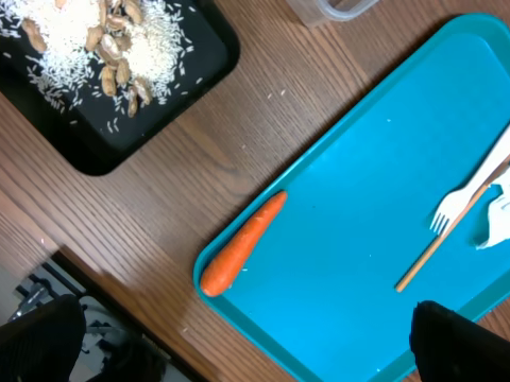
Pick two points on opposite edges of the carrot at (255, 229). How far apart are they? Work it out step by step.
Physical span: about 13.6 cm
Endpoints: (204, 293), (286, 193)
Span in the image = sqrt((286 - 204)^2 + (293 - 193)^2) = 129 px
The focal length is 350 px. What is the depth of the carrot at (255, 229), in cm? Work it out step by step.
Distance = focal length * physical span / span in the image = 350 * 13.6 / 129 = 36.9 cm
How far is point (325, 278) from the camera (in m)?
0.398
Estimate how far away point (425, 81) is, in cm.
34.7
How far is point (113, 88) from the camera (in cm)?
31.9
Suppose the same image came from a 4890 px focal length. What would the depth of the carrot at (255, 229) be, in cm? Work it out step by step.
Distance = focal length * physical span / span in the image = 4890 * 13.6 / 129 = 515.5 cm
